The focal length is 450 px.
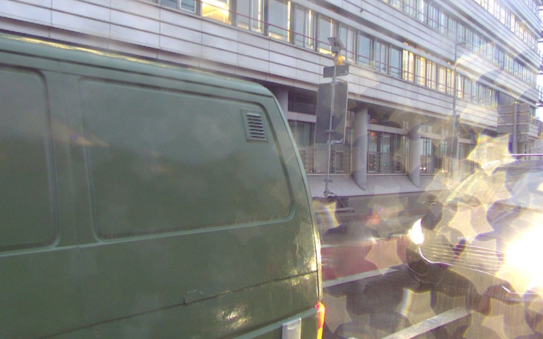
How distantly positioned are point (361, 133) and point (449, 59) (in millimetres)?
10460

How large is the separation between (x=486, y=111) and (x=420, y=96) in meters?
10.5

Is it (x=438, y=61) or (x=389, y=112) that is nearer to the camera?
(x=389, y=112)

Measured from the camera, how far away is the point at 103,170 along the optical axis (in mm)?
1476

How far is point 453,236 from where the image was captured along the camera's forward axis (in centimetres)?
529

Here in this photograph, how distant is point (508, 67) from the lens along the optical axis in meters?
37.1

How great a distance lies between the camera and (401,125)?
26.5 meters

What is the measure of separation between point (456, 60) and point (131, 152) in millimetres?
30755

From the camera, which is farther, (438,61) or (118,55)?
(438,61)

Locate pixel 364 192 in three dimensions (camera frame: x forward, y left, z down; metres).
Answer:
(21.39, -4.21, 1.00)

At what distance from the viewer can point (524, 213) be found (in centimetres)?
540

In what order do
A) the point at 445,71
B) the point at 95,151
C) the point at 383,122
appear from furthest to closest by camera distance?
the point at 445,71, the point at 383,122, the point at 95,151

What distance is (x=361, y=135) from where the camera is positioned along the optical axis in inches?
856

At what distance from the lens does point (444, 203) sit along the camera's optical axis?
6.22 metres

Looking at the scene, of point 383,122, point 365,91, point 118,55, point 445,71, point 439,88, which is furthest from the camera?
point 445,71

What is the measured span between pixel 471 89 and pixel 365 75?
1420 centimetres

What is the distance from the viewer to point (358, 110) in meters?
21.8

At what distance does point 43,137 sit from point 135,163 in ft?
1.26

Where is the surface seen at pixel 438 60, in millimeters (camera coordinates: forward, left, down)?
(27004, -9455, -6015)

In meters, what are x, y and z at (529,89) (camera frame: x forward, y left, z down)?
(42.02, -22.38, -6.71)

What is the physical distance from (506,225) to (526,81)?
41.7 meters

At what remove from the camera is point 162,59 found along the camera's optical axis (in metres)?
1.77
